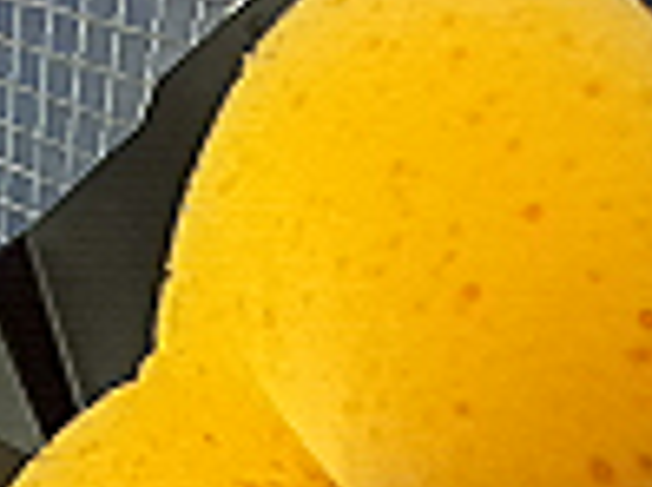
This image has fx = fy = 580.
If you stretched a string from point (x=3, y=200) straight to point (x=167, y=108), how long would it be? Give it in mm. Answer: 577 mm
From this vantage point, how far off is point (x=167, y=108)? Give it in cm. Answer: 31.5 cm
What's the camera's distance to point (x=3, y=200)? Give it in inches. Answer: 30.4 in
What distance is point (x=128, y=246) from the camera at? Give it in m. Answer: 0.378 m
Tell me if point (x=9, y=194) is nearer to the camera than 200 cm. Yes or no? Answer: yes
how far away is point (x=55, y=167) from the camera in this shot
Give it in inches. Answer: 28.2 in
